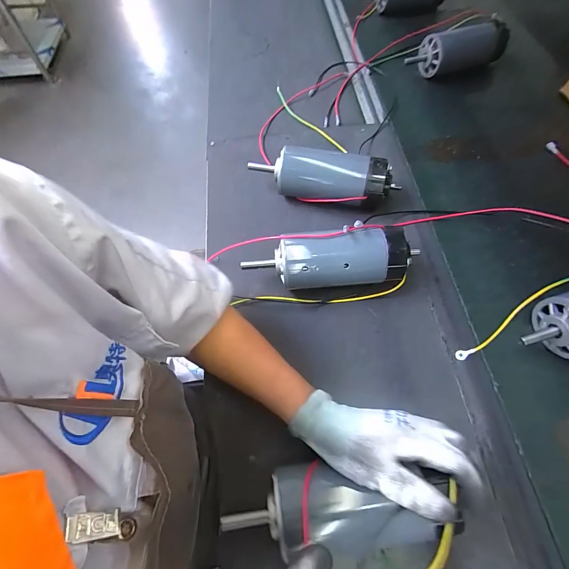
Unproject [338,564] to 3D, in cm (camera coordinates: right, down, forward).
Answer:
(5.1, 26.5, 31.0)

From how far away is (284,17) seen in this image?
727 mm

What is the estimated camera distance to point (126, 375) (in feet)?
0.623

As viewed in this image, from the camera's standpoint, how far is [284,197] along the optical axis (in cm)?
51.8

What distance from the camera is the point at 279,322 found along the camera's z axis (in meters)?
0.432

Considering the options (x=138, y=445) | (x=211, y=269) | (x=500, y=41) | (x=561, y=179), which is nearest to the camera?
(x=138, y=445)

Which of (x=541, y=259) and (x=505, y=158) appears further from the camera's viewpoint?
(x=505, y=158)

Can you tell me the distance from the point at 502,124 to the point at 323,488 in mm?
682

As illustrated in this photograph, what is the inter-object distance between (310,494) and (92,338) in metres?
0.234

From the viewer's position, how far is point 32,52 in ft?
6.043

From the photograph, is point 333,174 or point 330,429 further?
point 333,174

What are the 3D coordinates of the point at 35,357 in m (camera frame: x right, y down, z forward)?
(-0.116, 0.034, 0.151)

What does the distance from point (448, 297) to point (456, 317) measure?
2.8 cm

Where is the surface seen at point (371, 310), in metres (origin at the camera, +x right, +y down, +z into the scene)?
(0.114, 0.035, 0.428)

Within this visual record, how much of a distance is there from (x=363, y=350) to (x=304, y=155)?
0.947 feet

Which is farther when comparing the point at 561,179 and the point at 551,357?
the point at 561,179

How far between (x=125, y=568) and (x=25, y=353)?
13.6cm

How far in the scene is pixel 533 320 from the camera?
40.6cm

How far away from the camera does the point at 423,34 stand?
2.191ft

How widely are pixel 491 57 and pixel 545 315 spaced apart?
1.925 feet

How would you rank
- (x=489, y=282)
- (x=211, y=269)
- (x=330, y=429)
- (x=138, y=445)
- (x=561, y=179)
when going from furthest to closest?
(x=561, y=179), (x=489, y=282), (x=211, y=269), (x=330, y=429), (x=138, y=445)

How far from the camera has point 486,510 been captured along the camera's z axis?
0.322 metres

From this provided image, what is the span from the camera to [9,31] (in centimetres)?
176.5
